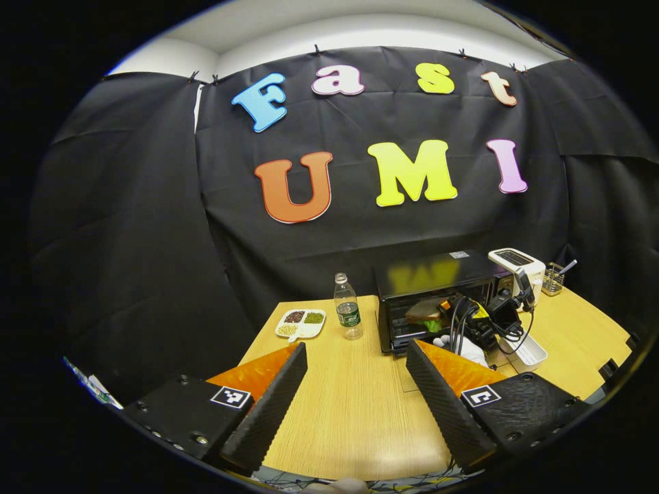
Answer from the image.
**the wooden table near [348, 411] vs the dish near [301, 324], which is further away
a) the dish b) the wooden table**
a

**the bottle near [348, 317] vs point [213, 348], which is further away
a) point [213, 348] b) the bottle near [348, 317]**
a

**point [392, 204] vs point [274, 329], which is further away
a) point [392, 204] b) point [274, 329]**
a

**point [333, 230] vs the toaster near [517, 261], which is further away
a) the toaster near [517, 261] b) point [333, 230]**
b

**point [284, 317] vs point [353, 272], which is further away
a) point [353, 272] b) point [284, 317]**
a

**What's the camera depth reading for point [323, 264]?
a) 833 mm b) 1282 mm**
a

**Estimate how far the wooden table near [348, 411] lies from the dish near [301, 324] in the physical scene.
a) 752 mm b) 230 mm c) 507 mm d) 342 mm**
d

